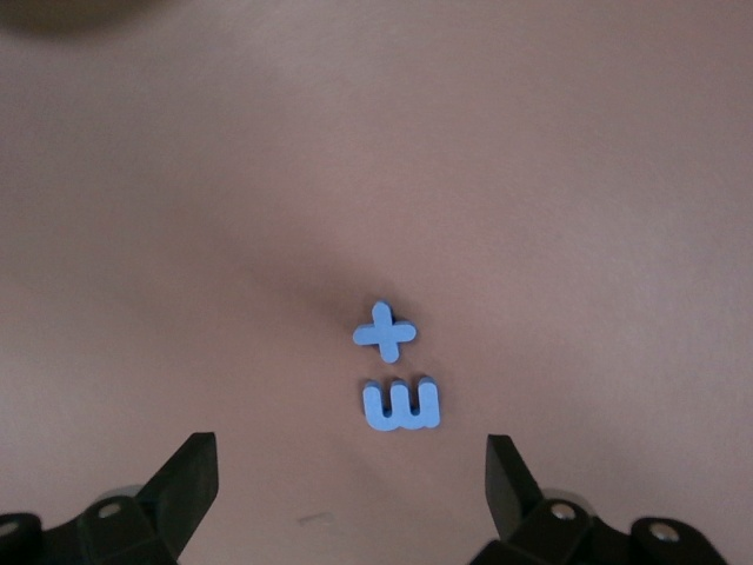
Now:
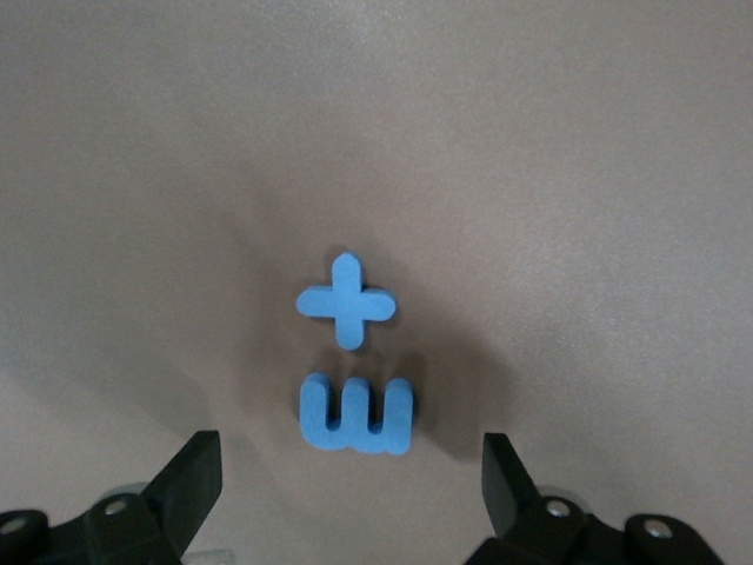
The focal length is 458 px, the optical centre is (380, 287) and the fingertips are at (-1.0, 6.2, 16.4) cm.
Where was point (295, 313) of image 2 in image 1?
[353, 344]
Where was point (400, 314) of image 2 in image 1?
[420, 335]
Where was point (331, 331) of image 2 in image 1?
[377, 352]
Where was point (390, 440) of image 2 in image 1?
[425, 419]
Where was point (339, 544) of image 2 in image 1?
[403, 496]
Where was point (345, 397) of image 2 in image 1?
[392, 394]
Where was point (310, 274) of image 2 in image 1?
[358, 318]
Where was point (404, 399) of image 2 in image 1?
[431, 391]
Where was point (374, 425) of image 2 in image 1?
[414, 410]
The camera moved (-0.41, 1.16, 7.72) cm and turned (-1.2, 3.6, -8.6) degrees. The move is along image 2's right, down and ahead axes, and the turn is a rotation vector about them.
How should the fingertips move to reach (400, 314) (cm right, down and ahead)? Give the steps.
In image 1: (420, 335)
Lens distortion: small
Corrected for the turn = (420, 335) rotated by (1.2, -3.6, 8.6) degrees = (384, 328)
Shift in x = 384 - 400 = -16 px
Pixels from centre = 384 - 380 = 4 px
Depth = (focal length * move right - pixels from centre * move ahead) / shift = (458 * (-0.41) - 4 * 7.72) / (-16) = (-187.78 - 30.88) / (-16) = -218.66 / (-16) = 13.7 cm
Right of the camera = (x - centre x) * depth / focal length = (400 - 380) * 13.7 / 458 = 0.6 cm
Down from the camera = (y - centre y) * depth / focal length = (314 - 287) * 13.7 / 458 = 0.8 cm
From the fingertips = (right, down, depth) - fingertips = (0.6, 0.8, 13.7) - (-1.0, 6.2, 16.4) = (1.6, -5.4, -2.7) cm
Would the fingertips close on that exact spot? no
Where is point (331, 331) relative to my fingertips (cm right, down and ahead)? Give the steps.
In image 1: (377, 352)
Lens distortion: small
Corrected for the turn = (377, 352) rotated by (1.2, -3.6, 8.6) degrees = (339, 339)
Shift in x = 339 - 331 = 8 px, too small to triangulate
Depth by eye ≈ 14.9 cm
Right of the camera = (x - centre x) * depth / focal length = (331 - 380) * 14.9 / 458 = -1.6 cm
Down from the camera = (y - centre y) * depth / focal length = (331 - 287) * 14.9 / 458 = 1.4 cm
From the fingertips = (right, down, depth) - fingertips = (-1.6, 1.4, 14.9) - (-1.0, 6.2, 16.4) = (-0.6, -4.8, -1.5) cm
Would the fingertips close on that exact spot? no
